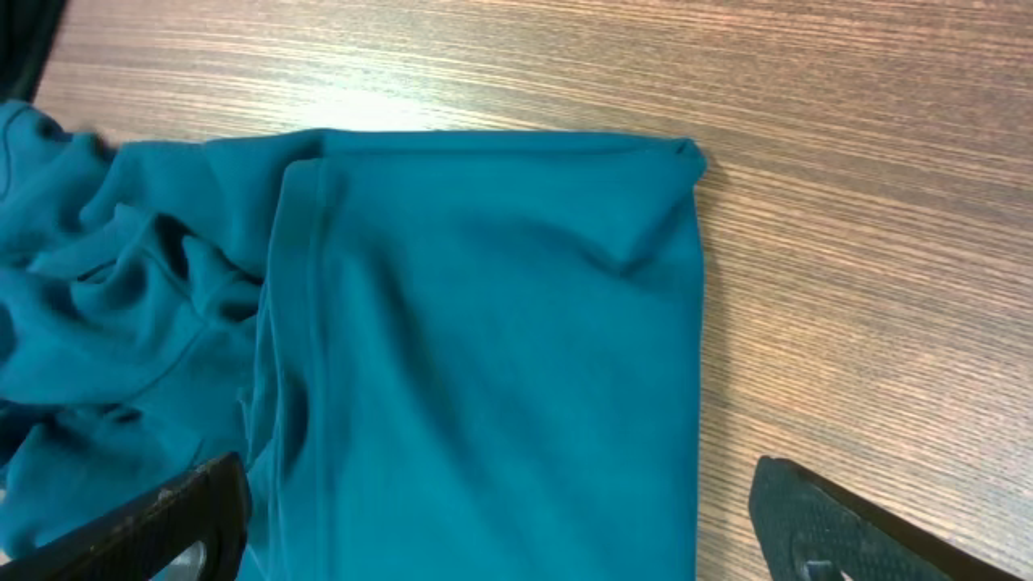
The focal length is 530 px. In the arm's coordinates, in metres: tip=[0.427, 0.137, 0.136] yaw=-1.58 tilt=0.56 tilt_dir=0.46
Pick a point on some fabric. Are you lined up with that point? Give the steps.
Fabric: at (384, 309)
Spot straight below the gripper: (595, 395)
Offset right in the image ≈ -0.096 m
Offset up in the image ≈ 0.035 m
Image right, in the arm's axes = (cos(yaw), sin(yaw)) = (cos(-1.58), sin(-1.58)) = (-0.009, -1.000)
Image up, in the arm's axes = (-sin(yaw), cos(yaw)) = (1.000, -0.009)
Move = offset right × image right + offset up × image up = -0.096 × (-0.009, -1.000) + 0.035 × (1.000, -0.009) = (0.036, 0.096) m
Target = tip + move = (0.427, 0.137) + (0.036, 0.096) = (0.463, 0.233) m
Length of the move = √(0.036² + 0.096²) = 0.103 m
Lined up (within 0.02 m)? 0.103 ≥ 0.02, so no
